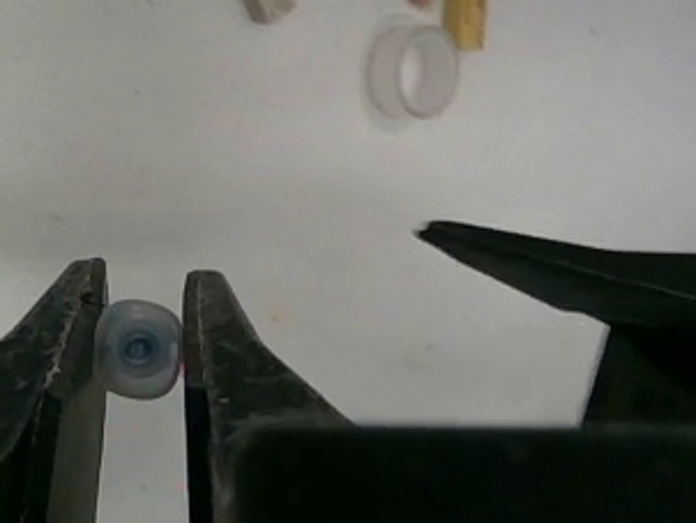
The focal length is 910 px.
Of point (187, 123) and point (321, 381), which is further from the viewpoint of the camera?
point (321, 381)

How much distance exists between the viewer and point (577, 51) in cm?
60.6

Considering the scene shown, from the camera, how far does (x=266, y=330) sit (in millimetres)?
461

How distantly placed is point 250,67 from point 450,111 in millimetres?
151

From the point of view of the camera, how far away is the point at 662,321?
0.847 ft

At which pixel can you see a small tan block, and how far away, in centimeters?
(464, 14), 50.1 centimeters

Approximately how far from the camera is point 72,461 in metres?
0.09

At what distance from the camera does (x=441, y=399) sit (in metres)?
0.58

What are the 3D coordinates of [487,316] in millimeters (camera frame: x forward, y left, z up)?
(594, -84, -33)

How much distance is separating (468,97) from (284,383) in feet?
1.51

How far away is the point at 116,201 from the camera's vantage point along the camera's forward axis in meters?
0.38

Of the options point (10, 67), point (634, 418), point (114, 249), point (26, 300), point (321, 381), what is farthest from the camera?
point (321, 381)

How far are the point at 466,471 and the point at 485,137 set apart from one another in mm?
531

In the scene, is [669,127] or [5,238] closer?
[5,238]

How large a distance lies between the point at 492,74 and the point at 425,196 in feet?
0.28

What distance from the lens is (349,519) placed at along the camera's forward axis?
3.4 centimetres

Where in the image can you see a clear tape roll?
(411, 70)

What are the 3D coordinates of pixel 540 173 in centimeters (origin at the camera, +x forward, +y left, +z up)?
(60.4, -12.0, 5.7)

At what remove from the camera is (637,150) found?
685 millimetres
